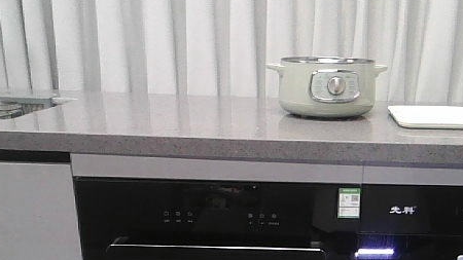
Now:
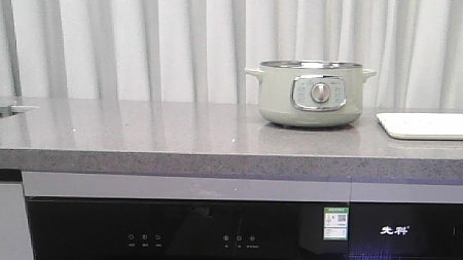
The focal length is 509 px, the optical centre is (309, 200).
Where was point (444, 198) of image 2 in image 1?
[448, 181]
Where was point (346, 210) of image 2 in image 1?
[358, 191]
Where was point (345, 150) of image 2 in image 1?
[358, 137]
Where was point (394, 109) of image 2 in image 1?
[404, 102]
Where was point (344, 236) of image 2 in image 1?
[356, 215]
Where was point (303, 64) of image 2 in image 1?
[319, 59]
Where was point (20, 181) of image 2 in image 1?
[68, 162]
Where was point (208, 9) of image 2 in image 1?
[231, 9]
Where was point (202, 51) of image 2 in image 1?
[225, 48]
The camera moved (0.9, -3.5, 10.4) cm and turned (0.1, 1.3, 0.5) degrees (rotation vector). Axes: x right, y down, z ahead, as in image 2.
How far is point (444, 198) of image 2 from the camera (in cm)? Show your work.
In image 1: (448, 181)
Lens distortion: small
Corrected for the turn = (448, 181) rotated by (-0.1, -1.3, -0.5) degrees = (435, 181)
Parallax in y = 181 - 198 = -17 px
Pixels from centre = 181 - 200 = -19 px
Depth = (focal length × move down - pixels from centre × move ahead) / parallax = (509 × (-3.5) - (-19) × 10.4) / (-17) = (-1781.5 - (-197.6)) / (-17) = -1583.9 / (-17) = 93.2 cm
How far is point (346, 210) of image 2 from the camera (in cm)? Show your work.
In image 1: (358, 191)
Lens distortion: small
Corrected for the turn = (358, 191) rotated by (-0.1, -1.3, -0.5) degrees = (346, 192)
Parallax in y = 192 - 210 = -18 px
Pixels from centre = 192 - 200 = -8 px
Depth = (focal length × move down - pixels from centre × move ahead) / parallax = (509 × (-3.5) - (-8) × 10.4) / (-18) = (-1781.5 - (-83.2)) / (-18) = -1698.3 / (-18) = 94.3 cm
